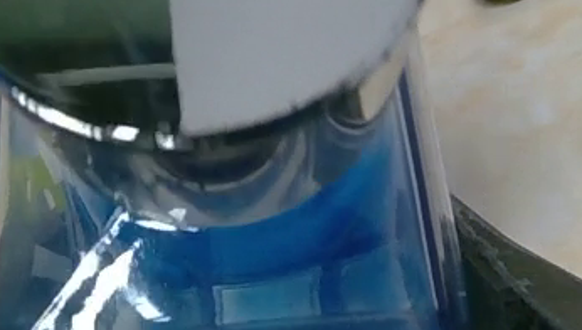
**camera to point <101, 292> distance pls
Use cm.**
approximately 8.2 cm

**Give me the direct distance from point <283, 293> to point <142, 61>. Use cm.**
approximately 3.3 cm

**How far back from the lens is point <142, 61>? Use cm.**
approximately 6.2 cm

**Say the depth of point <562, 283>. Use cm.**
approximately 9.5 cm

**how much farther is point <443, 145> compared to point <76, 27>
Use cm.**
approximately 31.0 cm

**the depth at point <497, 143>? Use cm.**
approximately 36.1 cm

